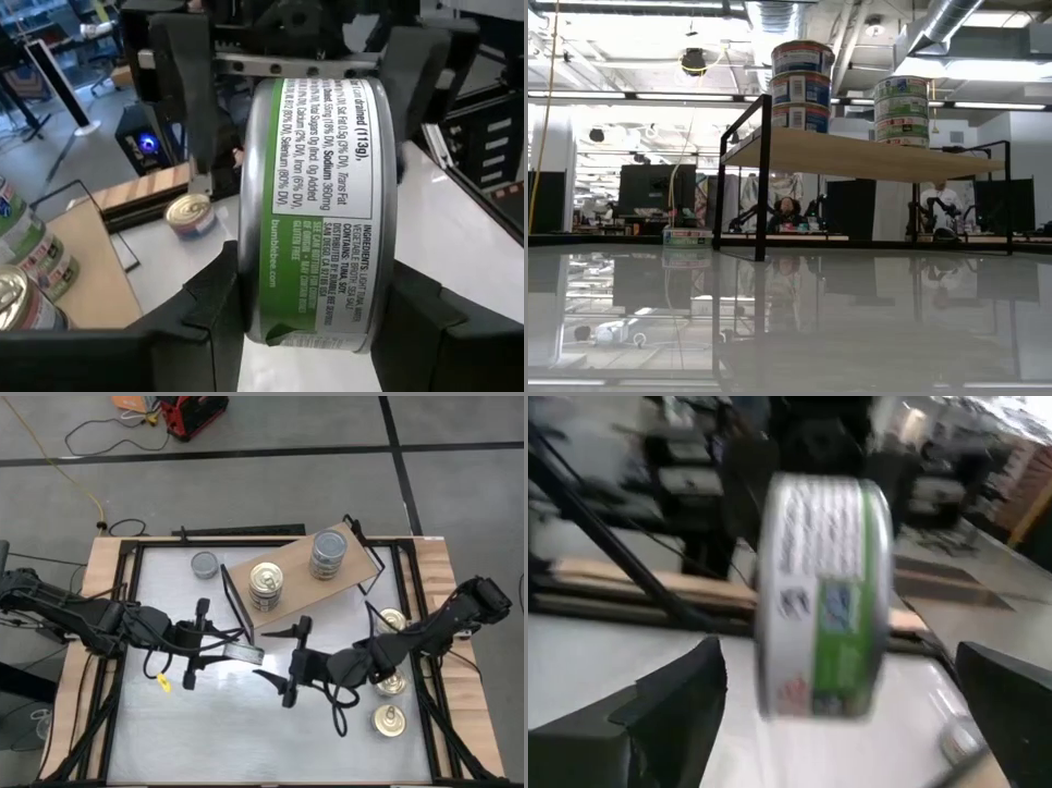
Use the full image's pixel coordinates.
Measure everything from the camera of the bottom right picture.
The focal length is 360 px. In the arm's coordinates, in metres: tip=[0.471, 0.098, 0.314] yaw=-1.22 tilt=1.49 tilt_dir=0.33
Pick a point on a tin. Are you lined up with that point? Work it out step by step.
Tin: pixel (822, 597)
Going straight down, the gripper lands at: (849, 653)
Gap right in the image ≈ -0.015 m
Gap up in the image ≈ -0.002 m
Image right, in the arm's axes = (cos(yaw), sin(yaw)) = (cos(-1.22), sin(-1.22)) = (0.344, -0.939)
Image up, in the arm's axes = (-sin(yaw), cos(yaw)) = (0.939, 0.344)
Move = gap right × image right + gap up × image up = -0.015 × (0.344, -0.939) + (-0.002) × (0.939, 0.344) = (-0.007, 0.013) m
New position = tip + move = (0.471, 0.098) + (-0.007, 0.013) = (0.464, 0.111) m
Length of the move = √((-0.007)² + 0.013²) = 0.015 m
Lined up (within 0.02 m)? 0.015 < 0.02, so yes
